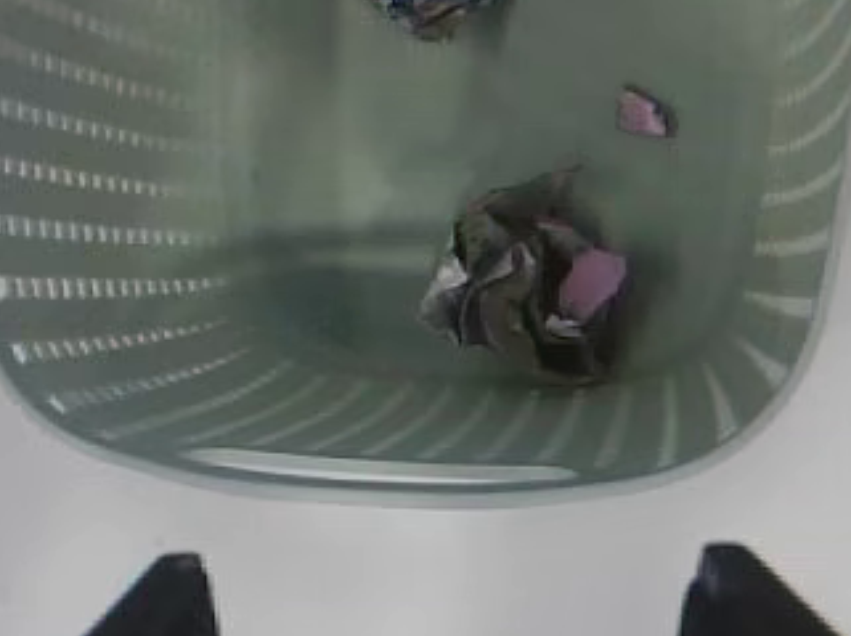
the green basket located at (x=218, y=165) left or right of hand = Left.
gripper advance needed to reach the green basket located at (x=218, y=165) = 19.9 cm.
